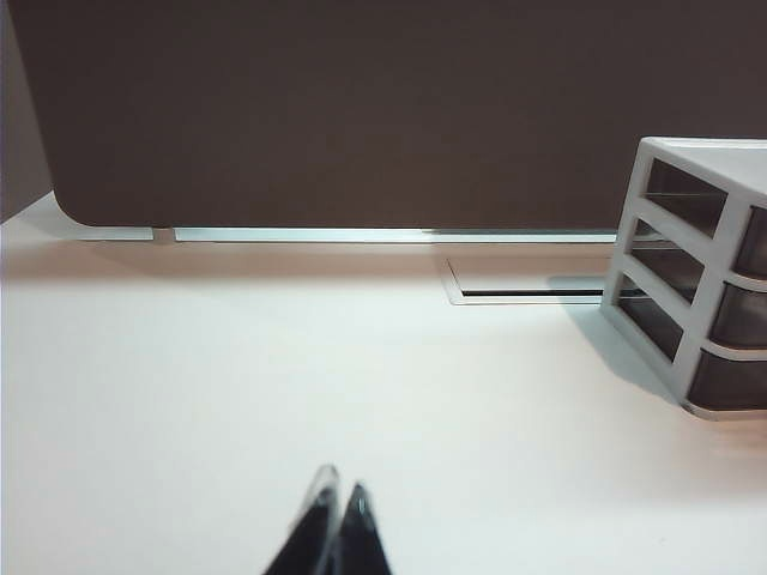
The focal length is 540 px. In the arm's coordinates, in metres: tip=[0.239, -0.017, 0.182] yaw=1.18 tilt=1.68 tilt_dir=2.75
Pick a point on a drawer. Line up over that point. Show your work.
Drawer: pixel (696, 272)
Where the gripper would land: below the picture
Gap right in the picture ≈ 0.223 m
Gap up in the picture ≈ 0.289 m
Picture right, in the arm's axes = (cos(yaw), sin(yaw)) = (cos(1.18), sin(1.18)) = (0.381, 0.925)
Picture up, in the arm's axes = (-sin(yaw), cos(yaw)) = (-0.925, 0.381)
Move = gap right * picture right + gap up * picture up = 0.223 * (0.381, 0.925) + 0.289 * (-0.925, 0.381) = (-0.182, 0.316) m
New position = tip + move = (0.239, -0.017) + (-0.182, 0.316) = (0.057, 0.299) m
Distance to move = sqrt((-0.182)^2 + 0.316^2) = 0.365 m
Lined up already (within 0.02 m)? 0.365 >= 0.02, so no
